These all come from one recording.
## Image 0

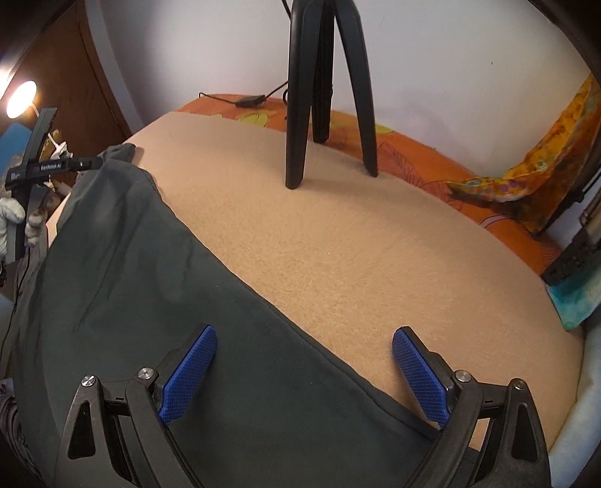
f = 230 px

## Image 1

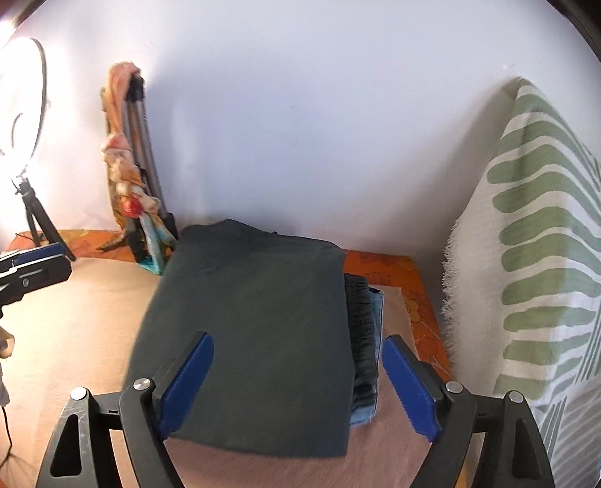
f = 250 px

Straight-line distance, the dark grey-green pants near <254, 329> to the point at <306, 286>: 0.068 metres.
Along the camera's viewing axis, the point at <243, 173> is 0.373 metres out.
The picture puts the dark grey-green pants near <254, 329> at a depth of 0.216 metres.
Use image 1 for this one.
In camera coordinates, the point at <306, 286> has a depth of 0.244 metres.
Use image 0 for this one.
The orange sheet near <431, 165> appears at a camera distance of 0.185 metres.
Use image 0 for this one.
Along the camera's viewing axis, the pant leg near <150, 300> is 0.132 metres out.
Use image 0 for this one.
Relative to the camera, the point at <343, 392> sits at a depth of 0.098 metres.
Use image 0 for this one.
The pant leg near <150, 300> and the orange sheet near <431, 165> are 0.263 metres apart.
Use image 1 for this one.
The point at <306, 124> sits 0.326 metres from the camera.
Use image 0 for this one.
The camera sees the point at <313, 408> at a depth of 0.096 metres.
